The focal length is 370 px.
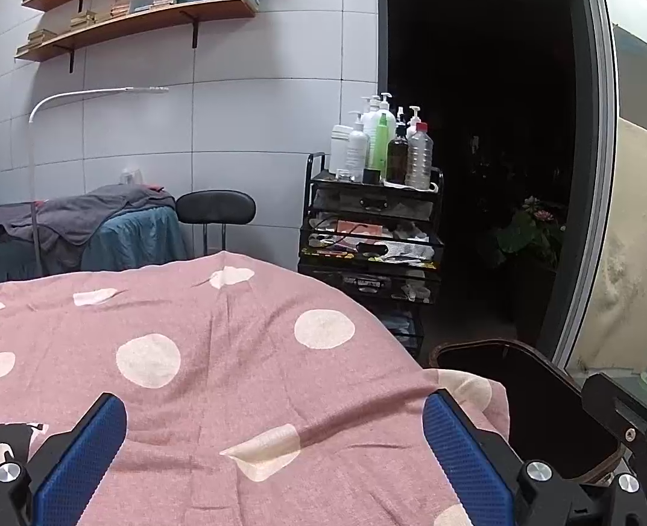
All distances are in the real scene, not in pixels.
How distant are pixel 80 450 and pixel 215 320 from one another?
0.342 m

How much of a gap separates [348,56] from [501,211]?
215.3 cm

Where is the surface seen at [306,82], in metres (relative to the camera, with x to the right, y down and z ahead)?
(-0.047, -0.694, 1.310)

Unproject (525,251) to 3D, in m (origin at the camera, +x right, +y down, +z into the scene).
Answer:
(1.269, -0.093, 2.075)

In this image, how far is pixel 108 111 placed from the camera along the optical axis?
4.530ft

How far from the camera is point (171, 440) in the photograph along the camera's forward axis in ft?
0.881

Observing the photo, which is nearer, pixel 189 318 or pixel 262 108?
pixel 189 318

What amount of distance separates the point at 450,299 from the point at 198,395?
253.0cm

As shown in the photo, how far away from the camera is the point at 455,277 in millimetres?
3106

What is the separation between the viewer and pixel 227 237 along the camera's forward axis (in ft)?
4.954

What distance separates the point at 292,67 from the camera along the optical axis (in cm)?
129.4

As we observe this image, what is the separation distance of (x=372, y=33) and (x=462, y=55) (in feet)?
4.429

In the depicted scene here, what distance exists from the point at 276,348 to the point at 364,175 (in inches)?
26.71

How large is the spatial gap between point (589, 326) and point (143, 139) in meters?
2.211

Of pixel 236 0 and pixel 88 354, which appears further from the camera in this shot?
pixel 236 0

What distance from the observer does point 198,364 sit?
36.0 cm

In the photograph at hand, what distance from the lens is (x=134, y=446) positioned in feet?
0.684

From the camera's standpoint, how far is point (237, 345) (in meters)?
0.384

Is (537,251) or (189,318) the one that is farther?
(537,251)

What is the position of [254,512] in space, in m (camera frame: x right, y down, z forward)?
(-0.035, 0.140, 0.171)

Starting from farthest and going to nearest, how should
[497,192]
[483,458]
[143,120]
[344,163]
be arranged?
[497,192] > [143,120] > [344,163] > [483,458]

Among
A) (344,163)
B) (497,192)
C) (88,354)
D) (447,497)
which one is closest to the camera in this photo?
(447,497)

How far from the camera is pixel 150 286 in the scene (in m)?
0.473
